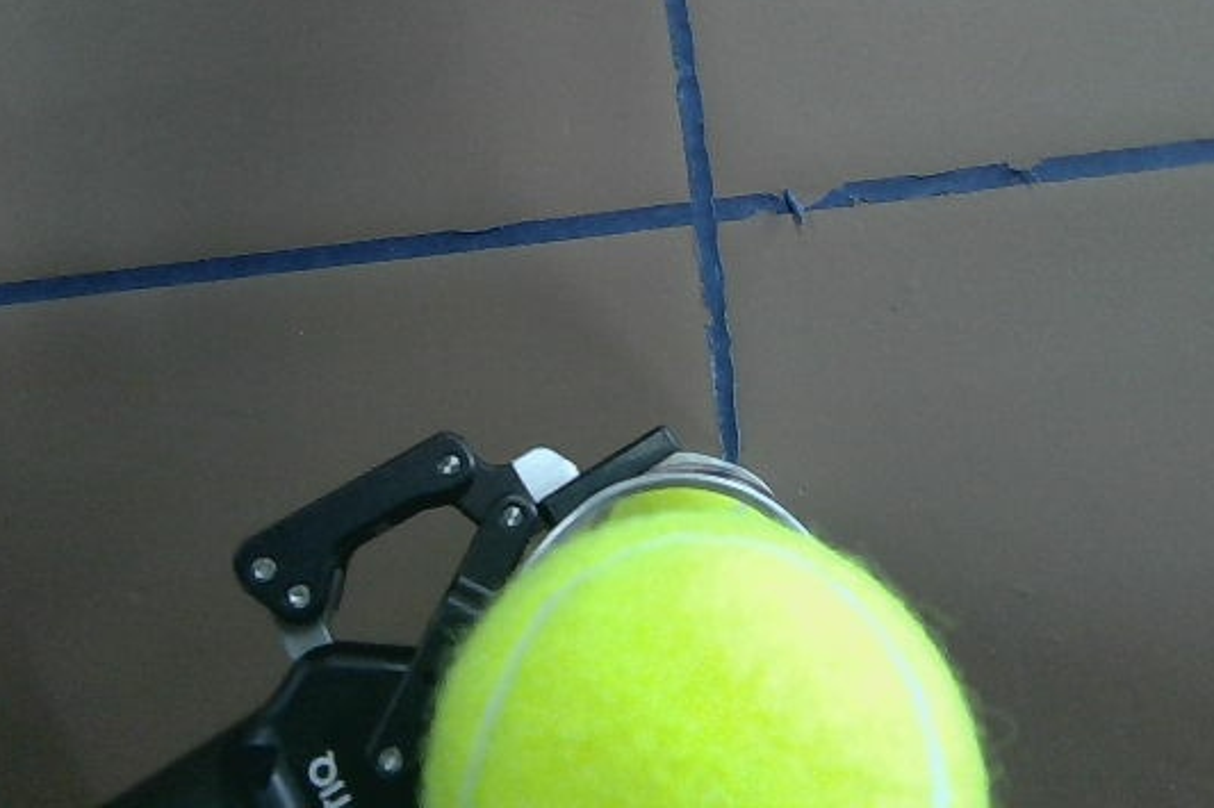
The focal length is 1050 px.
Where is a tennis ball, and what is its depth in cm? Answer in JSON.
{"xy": [693, 658], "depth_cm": 14.1}
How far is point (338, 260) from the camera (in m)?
0.46
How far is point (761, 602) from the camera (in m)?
0.15
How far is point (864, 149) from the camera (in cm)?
43.9
